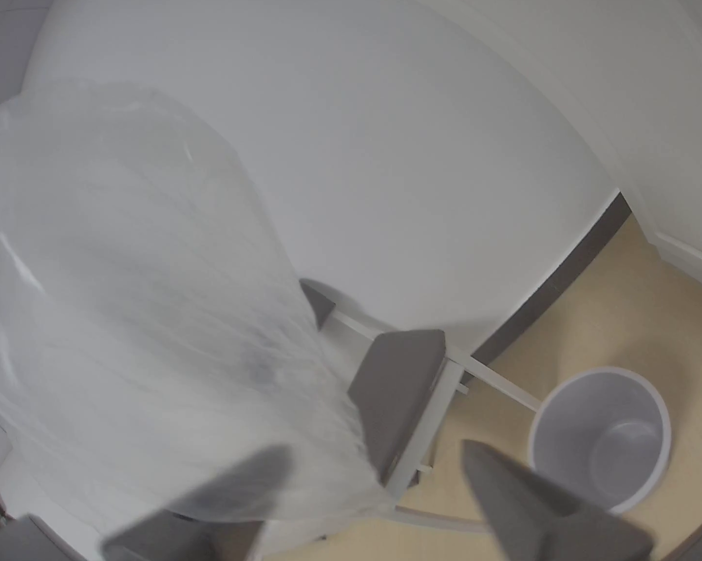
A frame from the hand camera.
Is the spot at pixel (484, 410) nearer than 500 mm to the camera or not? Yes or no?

no

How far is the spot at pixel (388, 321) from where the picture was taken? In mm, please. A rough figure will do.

808

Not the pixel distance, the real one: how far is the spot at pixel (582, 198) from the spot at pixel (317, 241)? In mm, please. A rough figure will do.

791

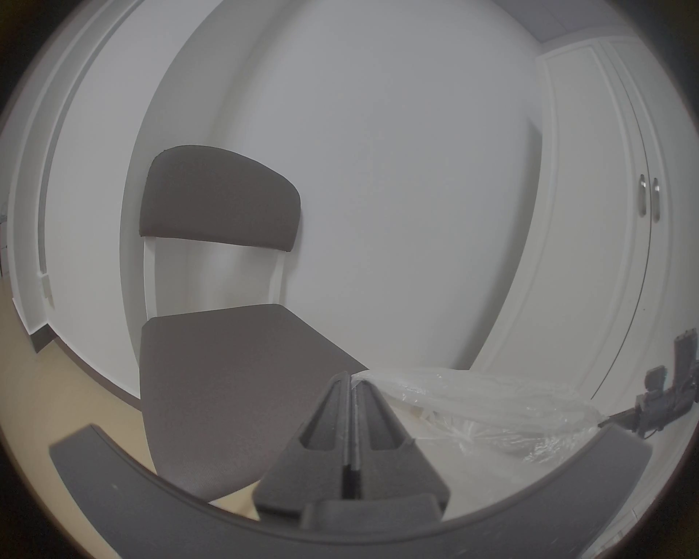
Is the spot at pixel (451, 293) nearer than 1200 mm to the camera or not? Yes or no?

yes

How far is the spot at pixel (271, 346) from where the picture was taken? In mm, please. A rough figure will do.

352

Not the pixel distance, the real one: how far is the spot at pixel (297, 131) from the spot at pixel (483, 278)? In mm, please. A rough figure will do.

925

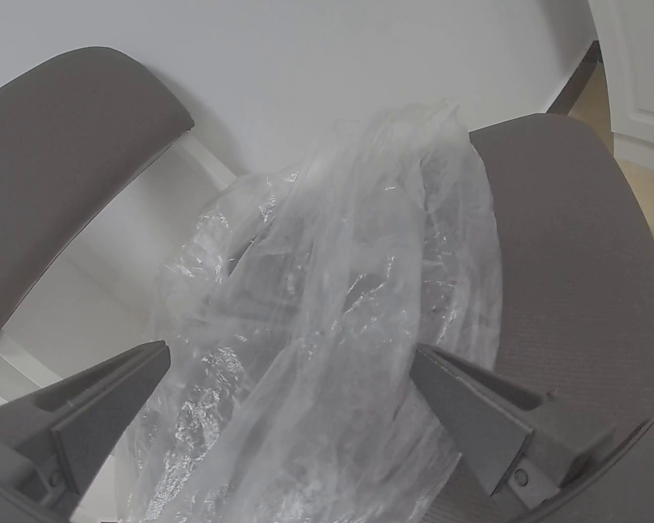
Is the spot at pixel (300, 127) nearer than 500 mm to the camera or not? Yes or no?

yes

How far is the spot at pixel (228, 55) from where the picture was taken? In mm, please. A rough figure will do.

293

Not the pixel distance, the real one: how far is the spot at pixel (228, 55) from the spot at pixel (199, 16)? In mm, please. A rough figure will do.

76

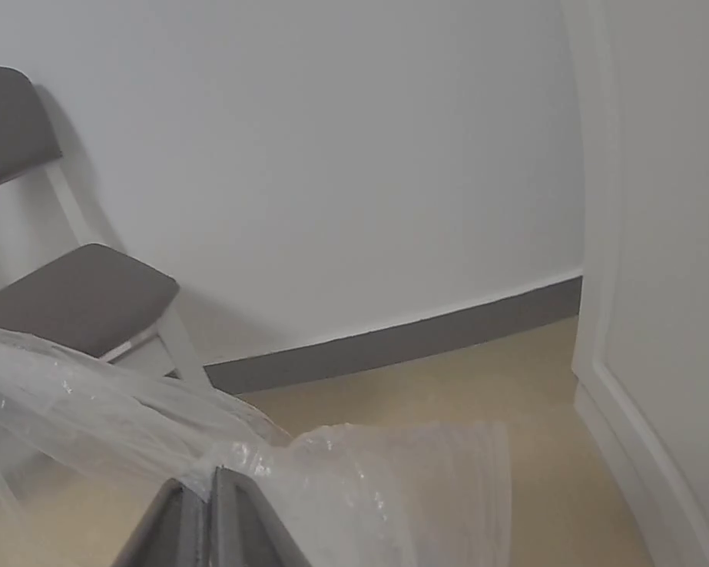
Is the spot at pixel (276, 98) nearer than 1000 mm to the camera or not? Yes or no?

yes

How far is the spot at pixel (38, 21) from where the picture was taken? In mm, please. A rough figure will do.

418

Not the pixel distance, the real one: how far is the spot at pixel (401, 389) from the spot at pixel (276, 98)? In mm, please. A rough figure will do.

557

